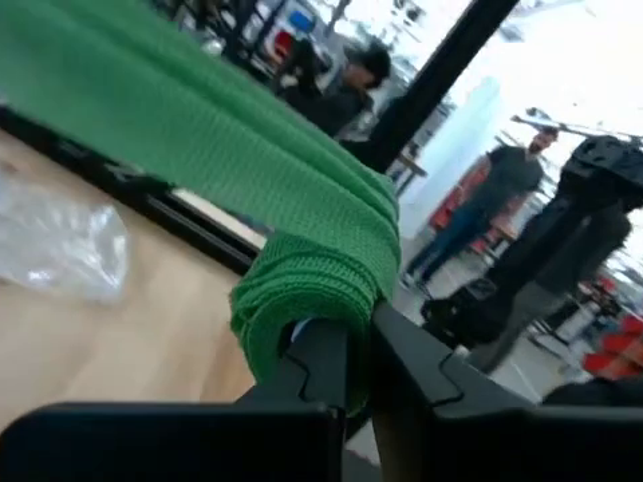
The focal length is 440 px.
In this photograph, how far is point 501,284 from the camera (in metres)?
0.608

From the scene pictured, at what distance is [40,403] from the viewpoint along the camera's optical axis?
0.263m

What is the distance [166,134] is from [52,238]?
373 millimetres

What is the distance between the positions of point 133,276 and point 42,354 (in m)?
0.147

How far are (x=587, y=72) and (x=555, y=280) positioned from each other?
129.44 inches

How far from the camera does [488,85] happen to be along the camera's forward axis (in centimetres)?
342.6

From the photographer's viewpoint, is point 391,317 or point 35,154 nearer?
point 391,317

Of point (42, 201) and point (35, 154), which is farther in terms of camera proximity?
point (35, 154)

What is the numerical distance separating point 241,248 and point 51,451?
58.2 cm

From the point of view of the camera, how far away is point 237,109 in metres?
0.100

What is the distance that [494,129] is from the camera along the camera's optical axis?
344.6 centimetres

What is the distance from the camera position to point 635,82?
9.966 ft

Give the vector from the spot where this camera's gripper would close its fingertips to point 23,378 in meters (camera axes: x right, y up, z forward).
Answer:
(-0.198, -0.068, 0.160)

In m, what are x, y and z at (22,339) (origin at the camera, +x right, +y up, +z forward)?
(-0.208, -0.068, 0.292)

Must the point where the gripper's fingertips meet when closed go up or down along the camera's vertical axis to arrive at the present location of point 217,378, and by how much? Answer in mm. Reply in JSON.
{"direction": "down", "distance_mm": 103}

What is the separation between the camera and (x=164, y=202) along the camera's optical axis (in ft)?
1.894

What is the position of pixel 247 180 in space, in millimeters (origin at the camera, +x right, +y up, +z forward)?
(-18, 14, 102)

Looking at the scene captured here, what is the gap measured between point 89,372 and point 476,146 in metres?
3.576

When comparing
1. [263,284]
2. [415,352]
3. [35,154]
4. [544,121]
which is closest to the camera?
[415,352]

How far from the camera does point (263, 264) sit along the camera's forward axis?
10.1cm

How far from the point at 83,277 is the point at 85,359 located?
0.099m

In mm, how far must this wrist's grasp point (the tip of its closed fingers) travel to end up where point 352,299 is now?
19

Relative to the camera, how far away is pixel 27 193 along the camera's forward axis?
0.431 m

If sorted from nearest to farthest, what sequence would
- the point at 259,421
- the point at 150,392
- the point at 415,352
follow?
the point at 259,421 → the point at 415,352 → the point at 150,392

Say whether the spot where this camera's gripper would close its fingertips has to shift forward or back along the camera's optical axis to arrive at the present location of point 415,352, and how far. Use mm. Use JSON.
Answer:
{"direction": "back", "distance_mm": 35}

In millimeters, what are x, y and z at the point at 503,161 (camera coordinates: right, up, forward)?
(1275, 560, 3085)

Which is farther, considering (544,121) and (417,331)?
(544,121)
